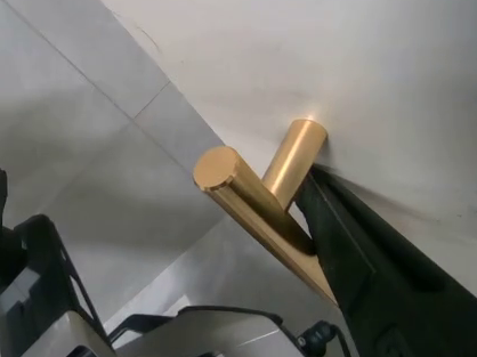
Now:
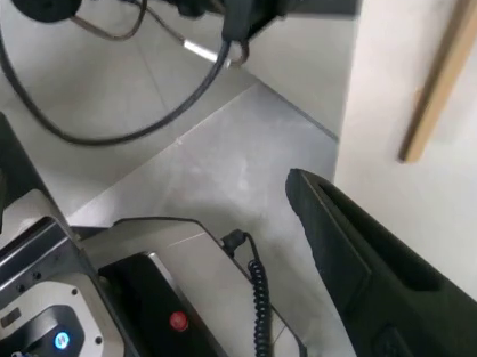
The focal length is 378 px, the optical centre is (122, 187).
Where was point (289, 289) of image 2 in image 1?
out of view
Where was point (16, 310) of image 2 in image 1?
out of view
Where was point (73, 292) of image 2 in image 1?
out of view
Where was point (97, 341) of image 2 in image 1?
out of view
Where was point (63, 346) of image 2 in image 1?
out of view
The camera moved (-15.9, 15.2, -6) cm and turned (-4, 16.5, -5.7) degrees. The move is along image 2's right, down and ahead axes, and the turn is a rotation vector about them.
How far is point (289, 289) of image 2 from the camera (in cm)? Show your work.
Match in image 1: out of view, so can't triangulate
Depth by eye ≈ 75.3 cm
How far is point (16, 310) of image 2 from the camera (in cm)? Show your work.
Match in image 1: out of view, so can't triangulate
Depth by eye ≈ 45.6 cm
